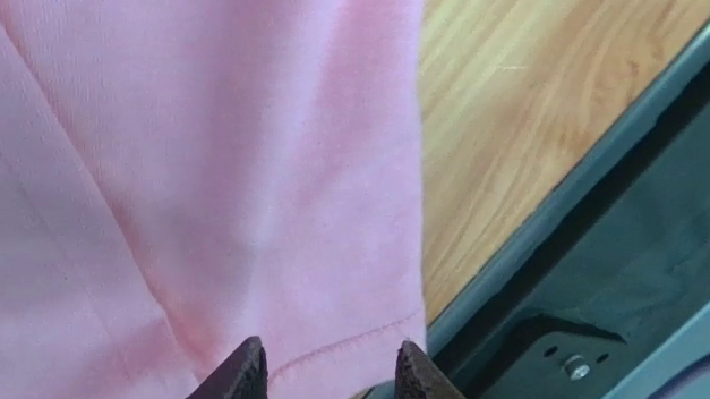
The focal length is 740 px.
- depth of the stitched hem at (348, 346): 22.8 cm
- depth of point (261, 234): 17.9 cm
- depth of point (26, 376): 17.5 cm
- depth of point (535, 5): 17.1 cm
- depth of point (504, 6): 16.7 cm
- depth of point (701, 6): 19.7 cm
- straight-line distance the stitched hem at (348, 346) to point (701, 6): 13.6 cm
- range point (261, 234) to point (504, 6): 7.6 cm
